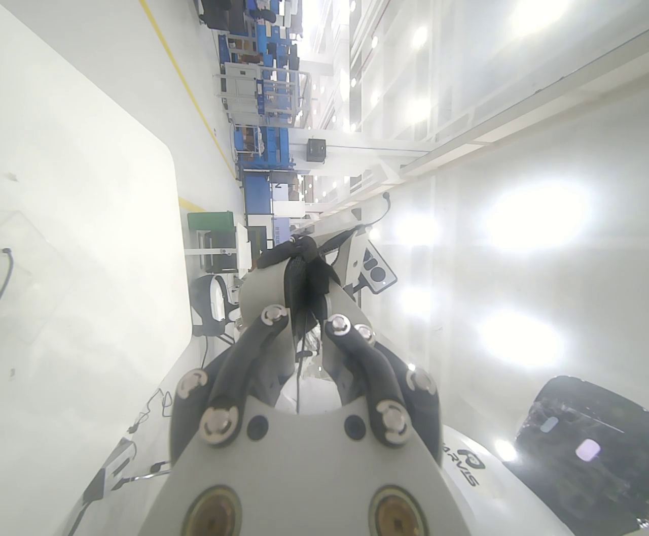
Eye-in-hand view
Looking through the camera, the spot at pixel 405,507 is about 50 mm away.
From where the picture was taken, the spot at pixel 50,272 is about 289 mm away.
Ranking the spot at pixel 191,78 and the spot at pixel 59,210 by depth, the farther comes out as the spot at pixel 191,78.
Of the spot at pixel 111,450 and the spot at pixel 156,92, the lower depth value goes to the spot at pixel 111,450.
